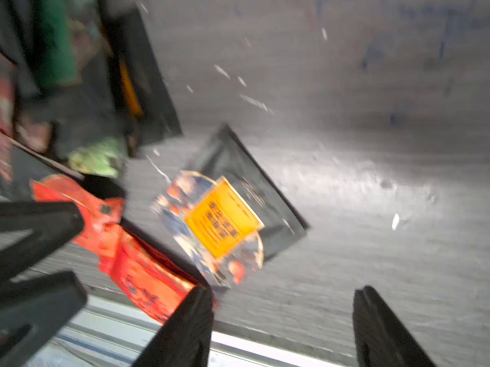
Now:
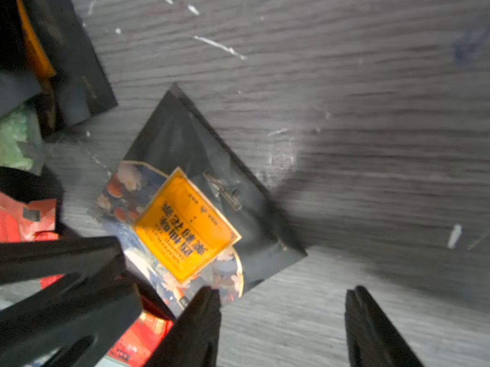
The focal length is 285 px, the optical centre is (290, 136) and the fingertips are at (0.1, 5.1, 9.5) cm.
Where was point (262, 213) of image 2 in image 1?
[278, 208]
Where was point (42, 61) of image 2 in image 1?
[134, 104]
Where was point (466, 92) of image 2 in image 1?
[396, 139]
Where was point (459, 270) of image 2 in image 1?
[399, 243]
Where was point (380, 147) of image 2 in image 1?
[351, 168]
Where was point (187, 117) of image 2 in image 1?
[233, 145]
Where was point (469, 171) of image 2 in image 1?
[401, 182]
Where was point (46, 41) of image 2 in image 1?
[139, 92]
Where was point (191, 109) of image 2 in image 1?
[235, 140]
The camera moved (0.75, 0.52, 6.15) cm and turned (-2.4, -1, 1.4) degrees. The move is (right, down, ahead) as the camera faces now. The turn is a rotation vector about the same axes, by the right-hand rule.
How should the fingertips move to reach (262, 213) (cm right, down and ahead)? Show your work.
Same point in image 1: (278, 208)
Lens distortion: small
With the camera's turn undone = (278, 208) rotated by (2.4, 1, -1.4) degrees = (285, 196)
Shift in x = 285 − 262 = 23 px
Pixels from centre = 285 − 290 = -5 px
Depth = (focal length × move right − pixels from centre × move ahead) ÷ shift = (285 × 0.75 − (-5) × 6.15) ÷ 23 = (213.75 − (-30.75)) ÷ 23 = 244.5 ÷ 23 = 10.6 cm
Right of the camera ≈ -1.1 cm
Down from the camera ≈ 2.7 cm
From the fingertips = (right, down, depth) − fingertips = (-1.1, 2.7, 10.6) − (0.1, 5.1, 9.5) = (-1.2, -2.4, 1.1) cm
If I closed now, would that point be between the fingertips? no
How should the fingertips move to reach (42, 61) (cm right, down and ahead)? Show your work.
Same point in image 1: (134, 104)
Lens distortion: small
With the camera's turn undone = (134, 104) rotated by (2.4, 1, -1.4) degrees = (139, 96)
Shift in x = 139 − 42 = 97 px
Pixels from centre = 139 − 290 = -151 px
Depth = (focal length × move right − pixels from centre × move ahead) ÷ shift = (285 × 0.75 − (-151) × 6.15) ÷ 97 = (213.75 − (-928.65)) ÷ 97 = 1142.4 ÷ 97 = 11.8 cm
Right of the camera ≈ -10.3 cm
Down from the camera ≈ -2.9 cm
From the fingertips = (right, down, depth) − fingertips = (-10.3, -2.9, 11.8) − (0.1, 5.1, 9.5) = (-10.4, -8.0, 2.3) cm
If I closed now, would that point be between the fingertips? no
